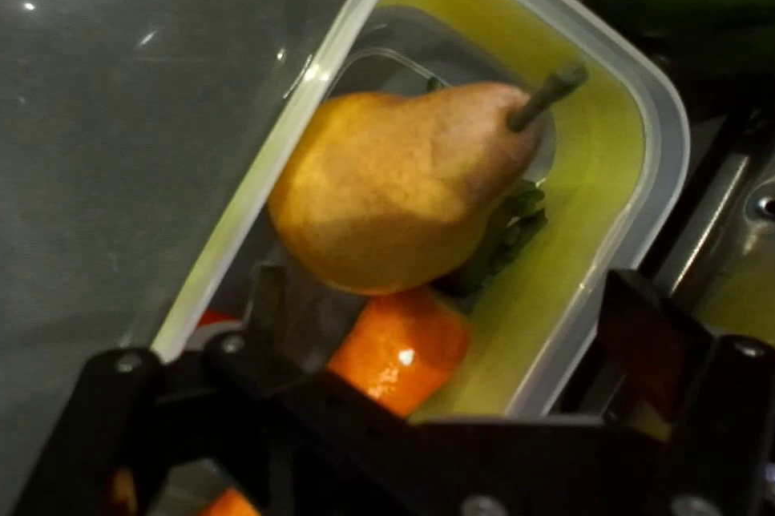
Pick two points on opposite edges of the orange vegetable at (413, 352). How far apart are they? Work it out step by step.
Physical size ≈ 3.8 cm
Edge pixels: (359, 315), (449, 377)
Size in the image = √((449 - 359)² + (377 - 315)²) = 109 px
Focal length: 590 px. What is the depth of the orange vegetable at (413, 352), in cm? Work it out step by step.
Distance from the camera = focal length · physical size / size in the image = 590 · 3.8 / 109 = 20.6 cm
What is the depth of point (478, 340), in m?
0.222
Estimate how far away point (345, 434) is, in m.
0.084
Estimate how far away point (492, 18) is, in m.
0.187
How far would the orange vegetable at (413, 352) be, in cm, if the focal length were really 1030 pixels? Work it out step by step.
Distance from the camera = focal length · physical size / size in the image = 1030 · 3.8 / 109 = 35.9 cm
